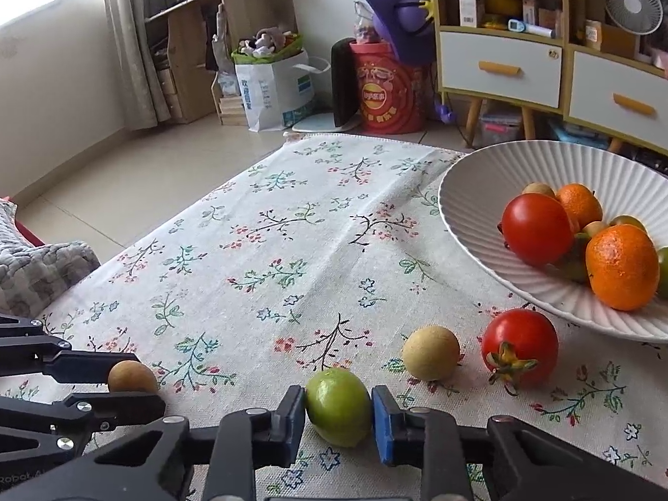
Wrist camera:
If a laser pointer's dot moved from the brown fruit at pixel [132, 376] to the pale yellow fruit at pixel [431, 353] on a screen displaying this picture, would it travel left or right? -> right
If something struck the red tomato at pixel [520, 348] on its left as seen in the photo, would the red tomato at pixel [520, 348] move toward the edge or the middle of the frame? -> the edge
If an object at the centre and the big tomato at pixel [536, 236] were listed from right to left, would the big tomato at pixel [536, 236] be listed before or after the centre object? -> before
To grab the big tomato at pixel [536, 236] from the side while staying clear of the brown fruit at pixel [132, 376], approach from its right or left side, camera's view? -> right
